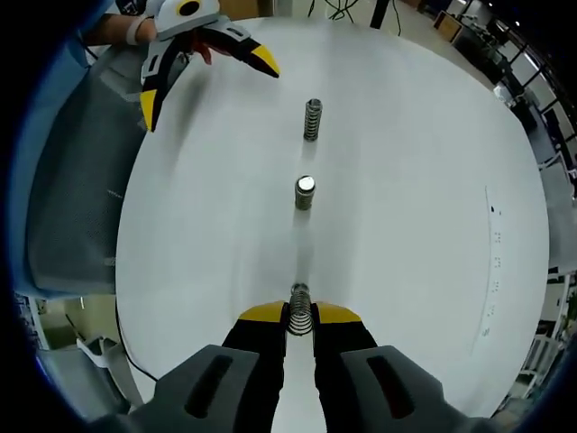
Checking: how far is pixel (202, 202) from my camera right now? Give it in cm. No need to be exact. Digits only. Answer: 19
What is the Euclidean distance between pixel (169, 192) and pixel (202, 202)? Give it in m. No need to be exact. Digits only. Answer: 0.05
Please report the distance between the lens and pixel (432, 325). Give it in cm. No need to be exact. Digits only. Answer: 17
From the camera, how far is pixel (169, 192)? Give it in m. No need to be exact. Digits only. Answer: 0.19
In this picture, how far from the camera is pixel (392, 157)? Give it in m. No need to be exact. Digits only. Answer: 0.20
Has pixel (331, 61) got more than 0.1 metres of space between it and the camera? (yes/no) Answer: Yes.
